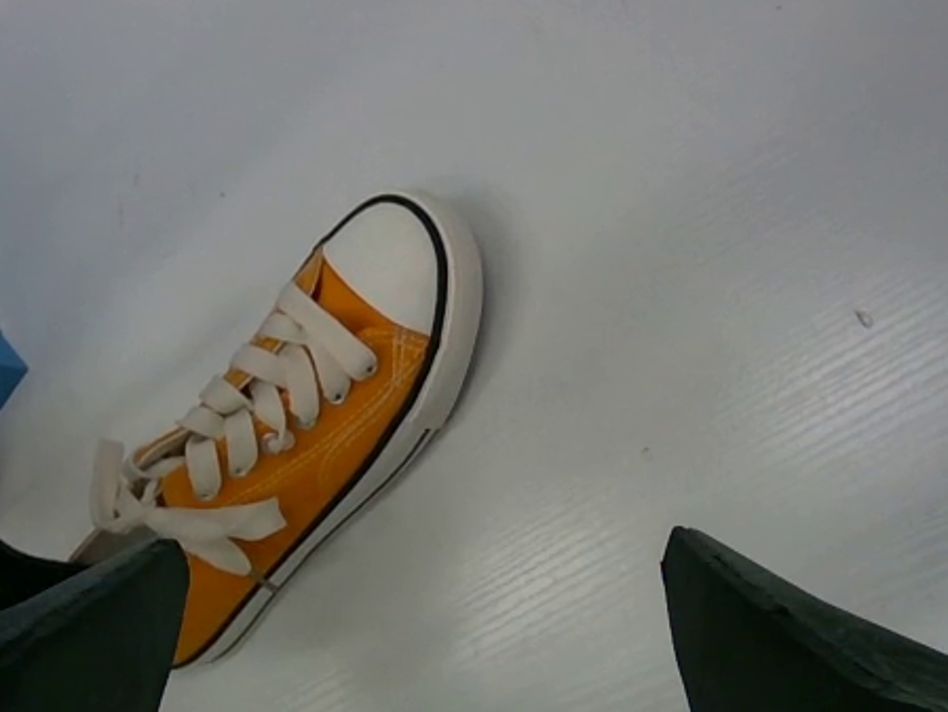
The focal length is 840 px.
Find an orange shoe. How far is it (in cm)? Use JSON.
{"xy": [347, 379], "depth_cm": 32.9}
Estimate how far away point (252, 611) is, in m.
0.367
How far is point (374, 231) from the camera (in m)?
0.333
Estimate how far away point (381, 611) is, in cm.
36.3
